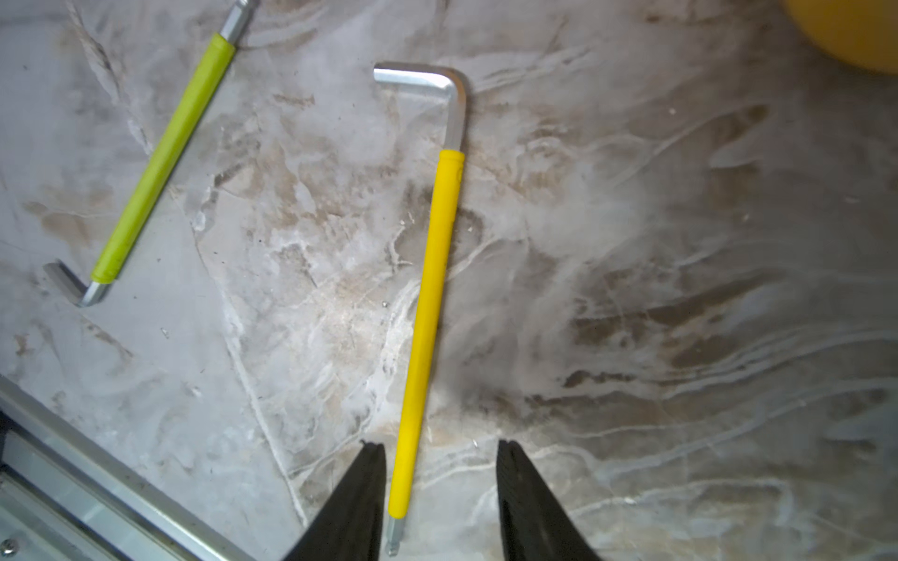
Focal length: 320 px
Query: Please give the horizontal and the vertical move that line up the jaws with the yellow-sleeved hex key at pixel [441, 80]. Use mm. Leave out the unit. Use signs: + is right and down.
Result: -2, -97
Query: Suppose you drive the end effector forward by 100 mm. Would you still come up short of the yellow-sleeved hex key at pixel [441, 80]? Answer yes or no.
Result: No.
